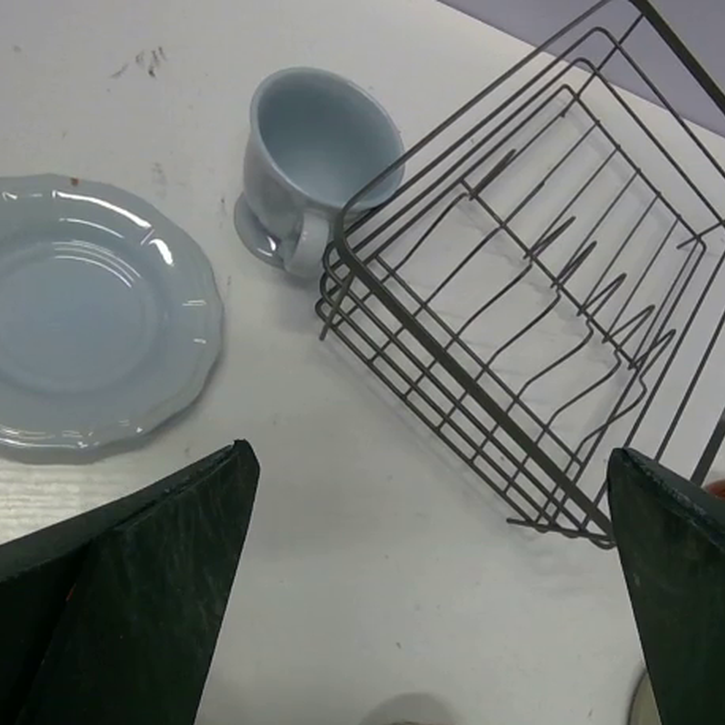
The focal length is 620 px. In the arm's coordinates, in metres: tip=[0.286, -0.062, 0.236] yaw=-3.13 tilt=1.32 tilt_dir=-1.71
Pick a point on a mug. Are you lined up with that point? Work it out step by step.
Mug: at (323, 138)
Spot straight below the gripper: (229, 556)
Gap right in the picture ~ 0.005 m
Gap up in the picture ~ 0.235 m
Picture right, in the arm's axes = (cos(yaw), sin(yaw)) = (cos(-3.13), sin(-3.13)) = (-1.000, -0.012)
Picture up, in the arm's axes = (-sin(yaw), cos(yaw)) = (0.012, -1.000)
Move = gap right * picture right + gap up * picture up = 0.005 * (-1.000, -0.012) + 0.235 * (0.012, -1.000) = (-0.002, -0.235) m
Target = tip + move = (0.286, -0.062) + (-0.002, -0.235) = (0.284, -0.297) m
Distance to move = sqrt((-0.002)**2 + (-0.235)**2) = 0.235 m
Lined up (within 0.02 m)? 0.235 >= 0.02, so no
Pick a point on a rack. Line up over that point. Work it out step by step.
Rack: at (542, 293)
Spot straight below the gripper: (229, 556)
Gap right in the picture ~ 0.211 m
Gap up in the picture ~ 0.223 m
Picture right, in the arm's axes = (cos(yaw), sin(yaw)) = (cos(-3.13), sin(-3.13)) = (-1.000, -0.012)
Picture up, in the arm's axes = (-sin(yaw), cos(yaw)) = (0.012, -1.000)
Move = gap right * picture right + gap up * picture up = 0.211 * (-1.000, -0.012) + 0.223 * (0.012, -1.000) = (-0.208, -0.226) m
Target = tip + move = (0.286, -0.062) + (-0.208, -0.226) = (0.078, -0.288) m
Distance to move = sqrt((-0.208)**2 + (-0.226)**2) = 0.307 m
Already lined up (within 0.02 m)? 0.307 >= 0.02, so no
